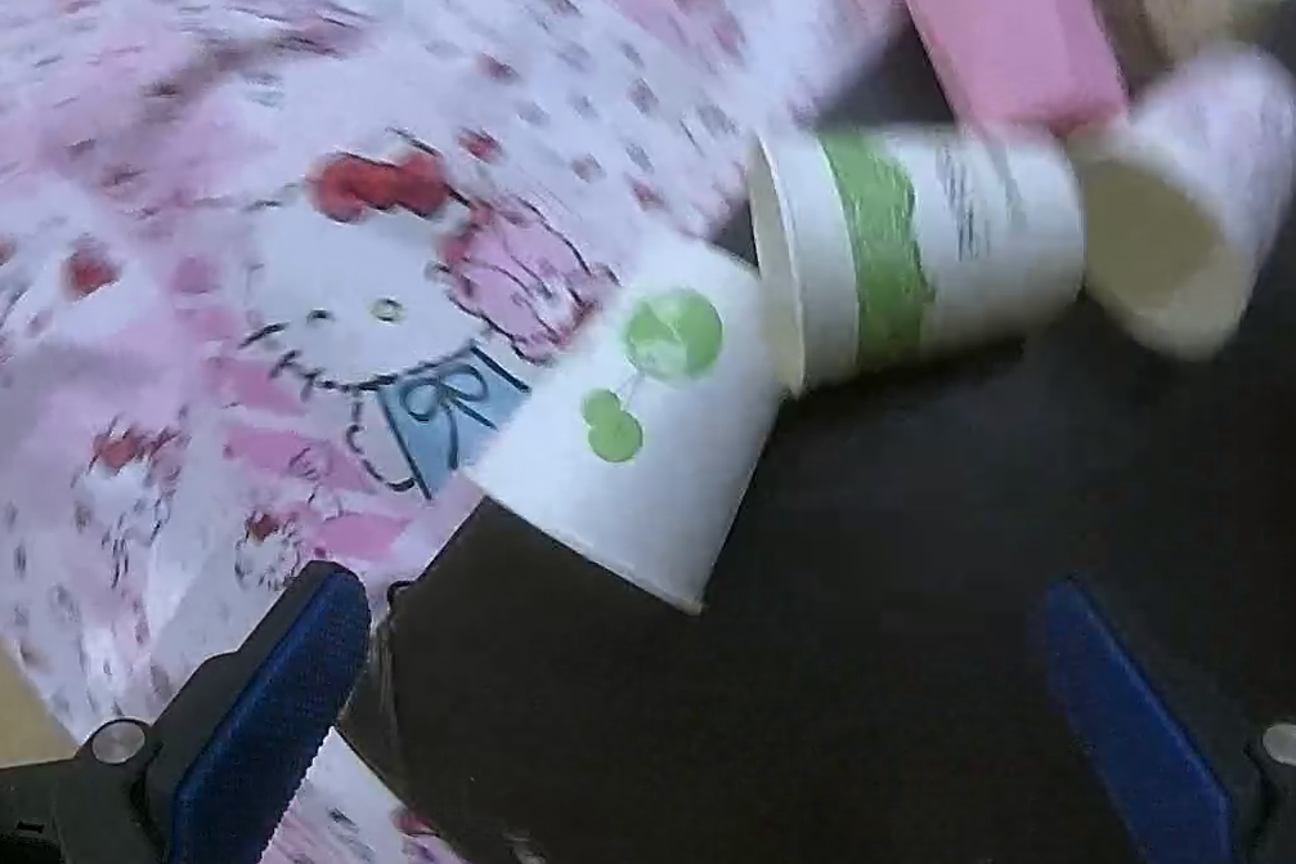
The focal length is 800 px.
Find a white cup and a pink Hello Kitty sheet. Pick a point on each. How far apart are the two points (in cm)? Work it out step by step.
White cup: pixel (635, 441), depth ≈ 18.6 cm
Pink Hello Kitty sheet: pixel (321, 86), depth ≈ 29.1 cm
Offset in the image plane ≈ 19.3 cm
Depth offset = 29.1 - 18.6 = 10.5 cm
Straight-line distance = sqrt(offset in the image plane^2 + depth offset^2) = sqrt(19.3^2 + 10.5^2) = 22.0 cm
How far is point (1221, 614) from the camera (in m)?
0.201
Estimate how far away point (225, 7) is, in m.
0.300
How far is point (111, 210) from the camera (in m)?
0.287
